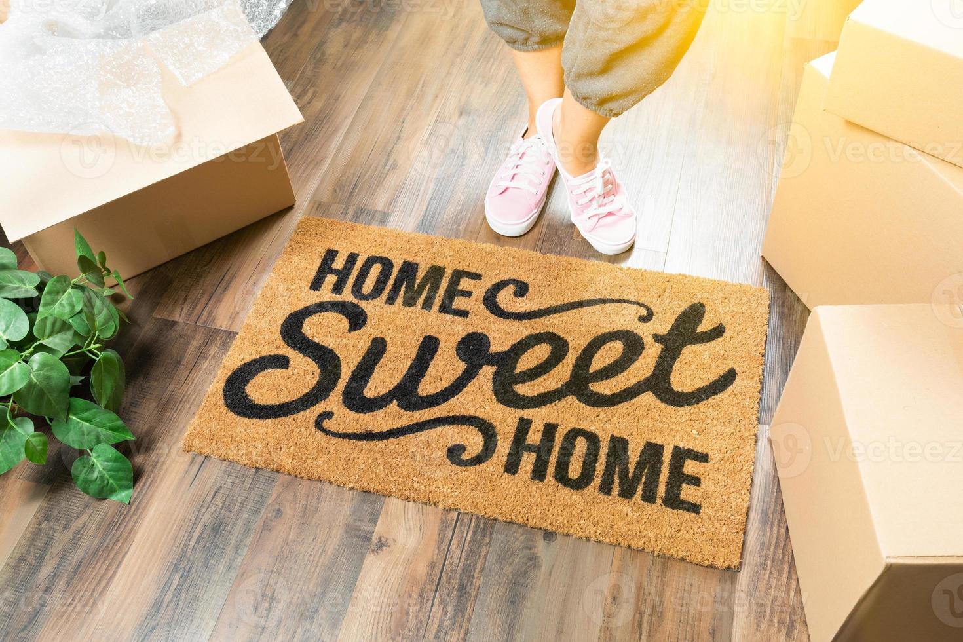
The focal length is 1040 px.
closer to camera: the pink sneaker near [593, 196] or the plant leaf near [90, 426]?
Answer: the plant leaf
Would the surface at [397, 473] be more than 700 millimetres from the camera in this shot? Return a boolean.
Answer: true
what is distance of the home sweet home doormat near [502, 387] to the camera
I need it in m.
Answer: 1.329 metres
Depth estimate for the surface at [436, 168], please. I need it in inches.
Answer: 63.5 inches
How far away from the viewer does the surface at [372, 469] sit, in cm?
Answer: 126.6 centimetres
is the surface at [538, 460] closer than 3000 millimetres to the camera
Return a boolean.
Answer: true
